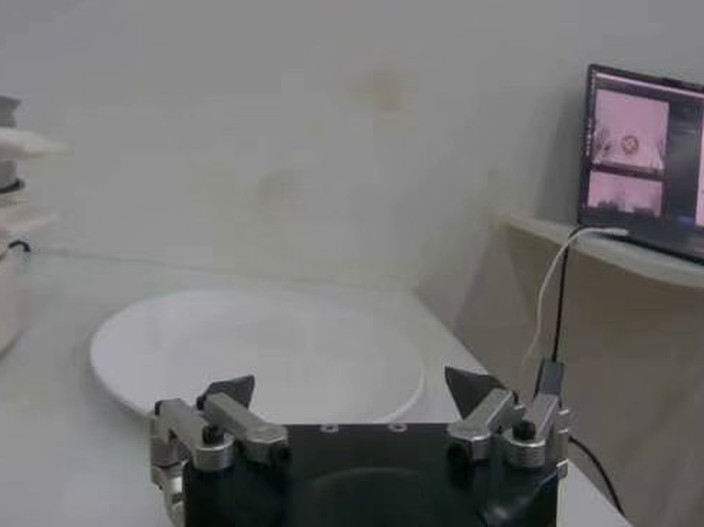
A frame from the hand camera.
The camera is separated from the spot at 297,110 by 740 millimeters.
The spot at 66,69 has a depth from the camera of 666 millimeters.
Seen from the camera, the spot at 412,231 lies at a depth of 818 millimeters.
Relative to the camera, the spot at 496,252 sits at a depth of 859 millimeters.
